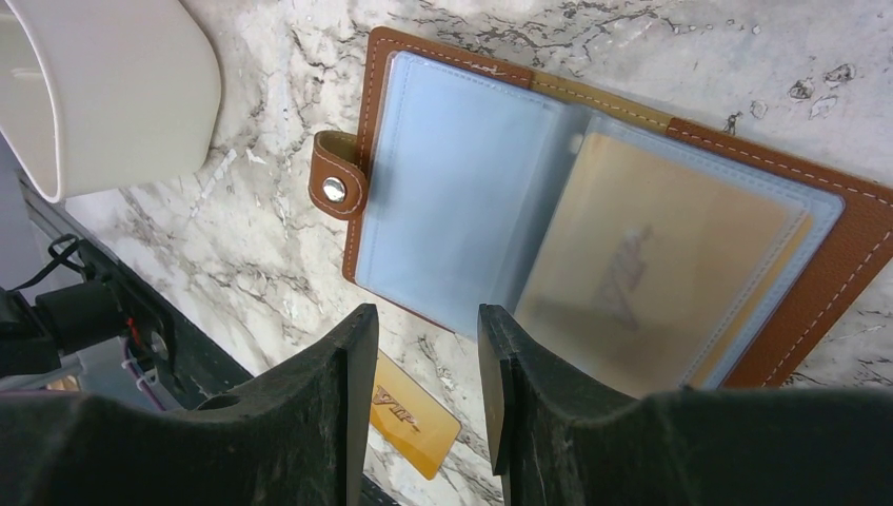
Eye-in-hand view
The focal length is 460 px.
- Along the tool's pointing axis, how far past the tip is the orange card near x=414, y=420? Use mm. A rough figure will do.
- 6 mm.
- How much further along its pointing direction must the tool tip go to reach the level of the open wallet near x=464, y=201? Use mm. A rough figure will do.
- 33 mm.
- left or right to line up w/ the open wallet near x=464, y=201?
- Right.
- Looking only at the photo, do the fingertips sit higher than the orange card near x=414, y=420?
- Yes.
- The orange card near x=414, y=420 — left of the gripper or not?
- Yes.
